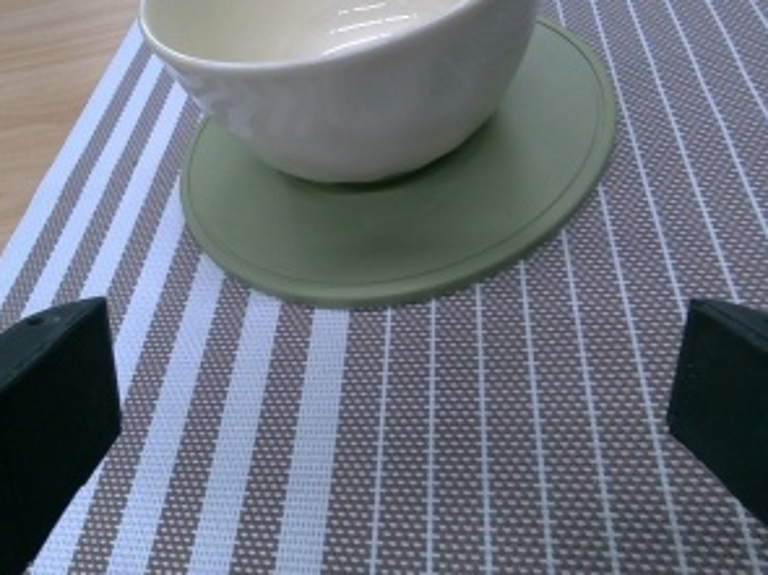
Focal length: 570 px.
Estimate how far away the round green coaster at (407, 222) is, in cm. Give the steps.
Real size ≈ 14.4 cm
Opposite edges: (198, 244), (615, 120)
Size in pixels = √((615 − 198)² + (244 − 120)²) = 435 px
Distance from the camera = focal length × real size / size in pixels = 570 × 14.4 / 435 = 18.9 cm
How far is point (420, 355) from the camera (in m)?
0.156
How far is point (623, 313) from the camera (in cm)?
14.8
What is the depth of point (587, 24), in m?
0.222
